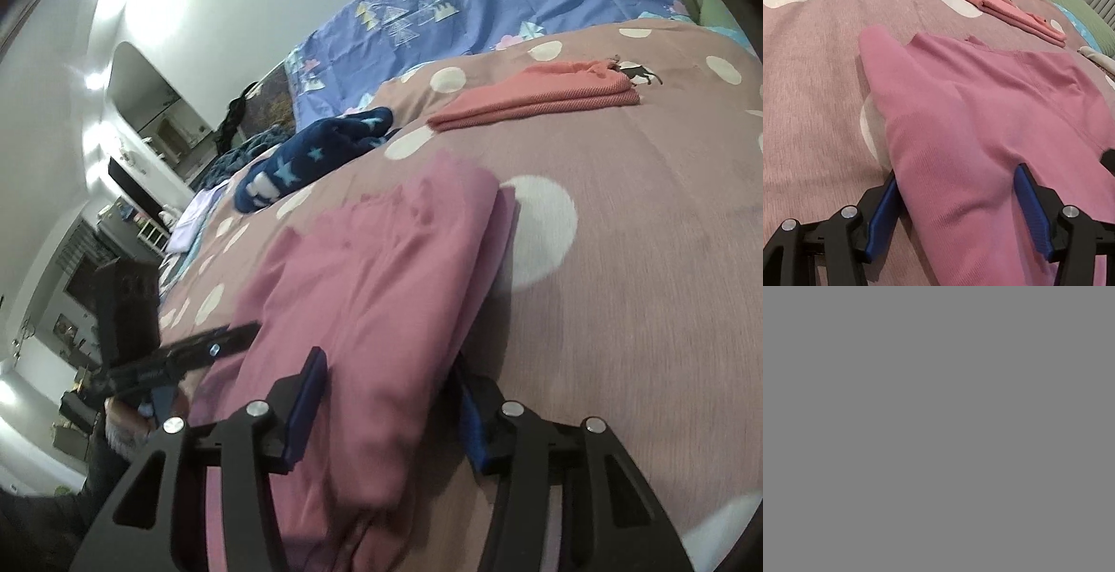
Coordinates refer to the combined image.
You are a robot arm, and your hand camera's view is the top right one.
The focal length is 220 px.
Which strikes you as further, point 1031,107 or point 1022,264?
point 1031,107

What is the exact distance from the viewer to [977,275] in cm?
7.8

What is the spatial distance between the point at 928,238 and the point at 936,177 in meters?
0.026

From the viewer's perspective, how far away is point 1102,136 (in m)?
0.161

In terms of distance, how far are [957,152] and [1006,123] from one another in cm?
4.9

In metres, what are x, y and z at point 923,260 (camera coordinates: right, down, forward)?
(-0.008, 0.053, 0.090)

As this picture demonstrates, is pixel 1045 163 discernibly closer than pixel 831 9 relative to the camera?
Yes

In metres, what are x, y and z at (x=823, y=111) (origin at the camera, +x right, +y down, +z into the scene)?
(-0.061, -0.015, 0.106)

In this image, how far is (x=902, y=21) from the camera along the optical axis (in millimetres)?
172

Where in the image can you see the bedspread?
[765, 102]

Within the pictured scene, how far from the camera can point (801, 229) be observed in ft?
0.231

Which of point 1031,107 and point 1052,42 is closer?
point 1031,107

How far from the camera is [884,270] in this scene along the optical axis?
8.2 cm

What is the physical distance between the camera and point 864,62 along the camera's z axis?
12.2 centimetres

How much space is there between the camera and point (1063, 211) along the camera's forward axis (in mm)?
73

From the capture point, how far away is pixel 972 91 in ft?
0.449

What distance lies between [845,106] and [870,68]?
0.025 m

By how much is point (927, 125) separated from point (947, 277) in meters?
0.067

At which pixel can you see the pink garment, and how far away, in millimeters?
[983,112], 130 millimeters
